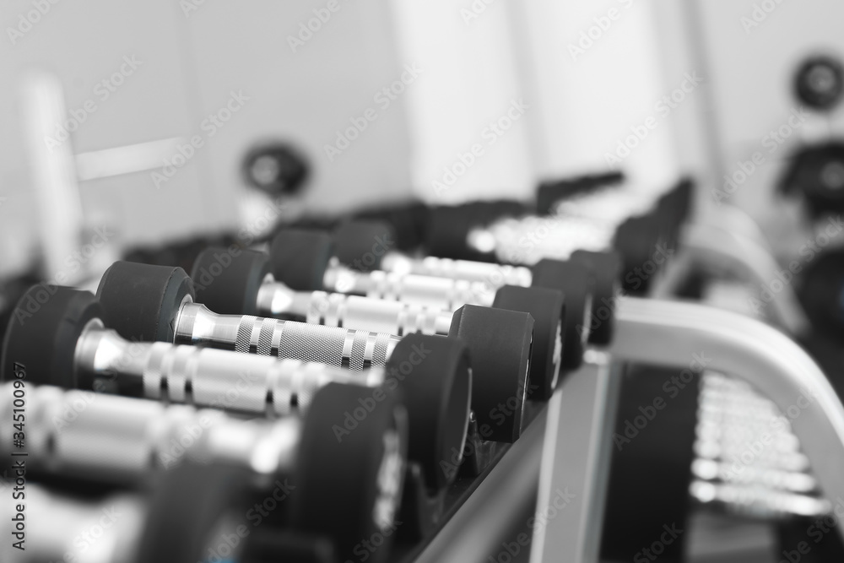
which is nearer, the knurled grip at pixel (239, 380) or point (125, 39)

the knurled grip at pixel (239, 380)

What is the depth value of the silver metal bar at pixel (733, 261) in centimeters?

about 214.8 cm

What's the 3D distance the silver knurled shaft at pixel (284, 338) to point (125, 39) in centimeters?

about 127.9 cm

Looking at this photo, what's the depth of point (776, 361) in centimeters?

about 96.3 cm

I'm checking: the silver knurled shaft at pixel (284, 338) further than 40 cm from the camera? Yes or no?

yes

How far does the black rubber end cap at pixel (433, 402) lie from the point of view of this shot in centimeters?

about 63.4 cm

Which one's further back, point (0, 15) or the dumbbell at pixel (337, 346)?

point (0, 15)

